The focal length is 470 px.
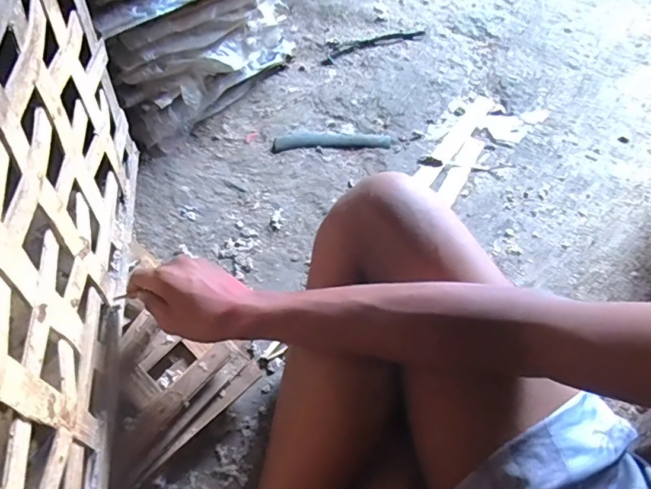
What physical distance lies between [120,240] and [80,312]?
0.477 feet

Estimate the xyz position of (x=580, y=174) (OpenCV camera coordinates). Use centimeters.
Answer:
(42.8, -11.8, 79.1)

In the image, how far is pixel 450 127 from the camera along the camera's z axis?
0.83 m

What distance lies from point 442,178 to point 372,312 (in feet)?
1.41

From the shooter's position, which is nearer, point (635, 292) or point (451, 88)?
point (635, 292)

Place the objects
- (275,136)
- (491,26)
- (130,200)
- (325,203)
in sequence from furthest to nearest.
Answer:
(491,26) → (275,136) → (325,203) → (130,200)

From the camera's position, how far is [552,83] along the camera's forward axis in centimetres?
91.6

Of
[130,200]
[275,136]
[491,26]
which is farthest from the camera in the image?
[491,26]

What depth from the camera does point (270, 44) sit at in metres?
0.81

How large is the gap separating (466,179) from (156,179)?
1.624 feet

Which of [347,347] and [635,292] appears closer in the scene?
[347,347]

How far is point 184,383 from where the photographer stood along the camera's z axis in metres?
0.50

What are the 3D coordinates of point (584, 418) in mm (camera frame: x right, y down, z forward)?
(213, 143, 386)

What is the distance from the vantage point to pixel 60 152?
399 millimetres

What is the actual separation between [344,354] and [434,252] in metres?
0.12

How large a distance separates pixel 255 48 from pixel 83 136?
41.3 centimetres

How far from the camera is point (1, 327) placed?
282mm

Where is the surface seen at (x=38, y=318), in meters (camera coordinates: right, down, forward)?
(-0.206, 0.053, 0.337)

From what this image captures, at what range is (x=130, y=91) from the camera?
2.221 ft

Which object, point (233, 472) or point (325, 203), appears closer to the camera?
point (233, 472)

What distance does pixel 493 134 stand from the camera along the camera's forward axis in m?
0.83

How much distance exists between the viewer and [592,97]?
0.90m

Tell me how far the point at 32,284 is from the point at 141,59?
1.424ft
